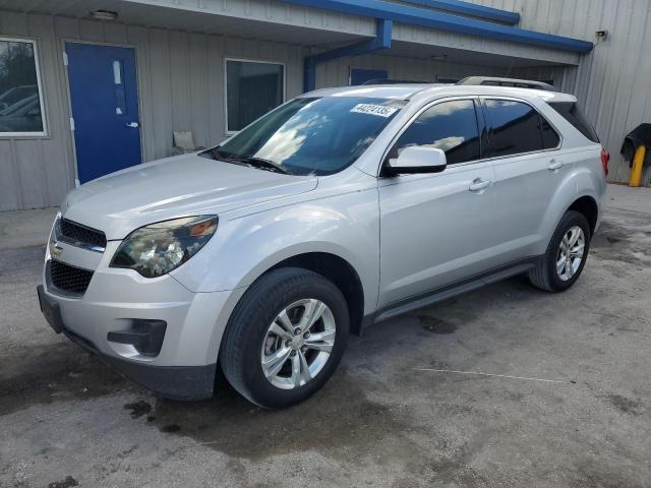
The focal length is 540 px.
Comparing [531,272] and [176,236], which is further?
[531,272]

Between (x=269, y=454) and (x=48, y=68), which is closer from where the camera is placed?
(x=269, y=454)

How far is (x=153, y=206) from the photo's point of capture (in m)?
2.71

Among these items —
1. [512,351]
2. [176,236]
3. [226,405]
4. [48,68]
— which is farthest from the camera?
[48,68]

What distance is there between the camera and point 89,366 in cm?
345

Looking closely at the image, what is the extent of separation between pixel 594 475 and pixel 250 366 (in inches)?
67.8

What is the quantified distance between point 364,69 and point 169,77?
14.4ft

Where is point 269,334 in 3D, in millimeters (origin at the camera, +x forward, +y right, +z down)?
(2826, -296, 477)

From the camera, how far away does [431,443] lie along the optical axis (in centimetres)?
275

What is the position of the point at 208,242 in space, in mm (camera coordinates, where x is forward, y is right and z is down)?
(2561, -558, -7)

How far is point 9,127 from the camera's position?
7559mm

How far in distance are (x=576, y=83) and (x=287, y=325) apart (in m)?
13.1

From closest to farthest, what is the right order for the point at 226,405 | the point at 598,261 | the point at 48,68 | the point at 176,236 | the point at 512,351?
1. the point at 176,236
2. the point at 226,405
3. the point at 512,351
4. the point at 598,261
5. the point at 48,68

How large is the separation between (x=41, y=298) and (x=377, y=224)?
6.38 feet

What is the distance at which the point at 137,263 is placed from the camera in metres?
2.54

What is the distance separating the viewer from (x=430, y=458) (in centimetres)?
264

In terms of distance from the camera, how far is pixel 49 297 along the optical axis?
2.88 meters

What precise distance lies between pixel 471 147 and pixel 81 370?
3008 mm

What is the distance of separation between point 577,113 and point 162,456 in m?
4.39

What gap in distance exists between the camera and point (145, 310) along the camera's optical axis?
250 cm

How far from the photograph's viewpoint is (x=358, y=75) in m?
11.4

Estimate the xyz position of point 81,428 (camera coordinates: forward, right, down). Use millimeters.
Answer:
(2834, -1281, 971)

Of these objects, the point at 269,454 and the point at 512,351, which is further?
the point at 512,351
